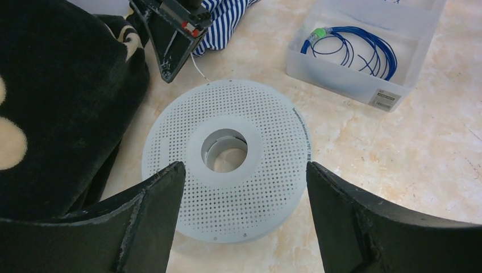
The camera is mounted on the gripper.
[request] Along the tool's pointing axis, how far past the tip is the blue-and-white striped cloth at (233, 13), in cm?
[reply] Close to 35.8 cm.
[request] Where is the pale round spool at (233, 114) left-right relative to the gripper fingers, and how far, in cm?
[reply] It's 1.5 cm to the left.
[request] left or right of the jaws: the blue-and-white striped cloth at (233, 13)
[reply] Should be left.
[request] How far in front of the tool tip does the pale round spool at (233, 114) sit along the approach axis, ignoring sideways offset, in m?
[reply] 0.134 m ahead.
